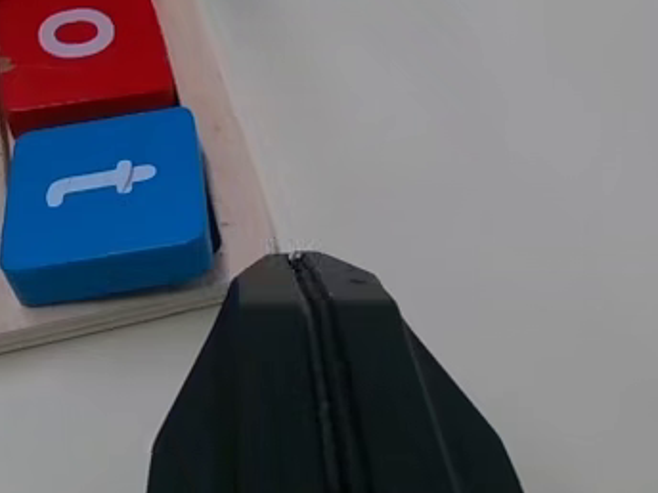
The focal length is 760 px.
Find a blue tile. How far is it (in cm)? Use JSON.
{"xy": [108, 199], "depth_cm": 12.4}
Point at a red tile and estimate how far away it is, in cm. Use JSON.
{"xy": [79, 50], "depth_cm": 14.5}
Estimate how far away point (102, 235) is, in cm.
12.0
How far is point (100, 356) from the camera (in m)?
0.12
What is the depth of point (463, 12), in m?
0.18
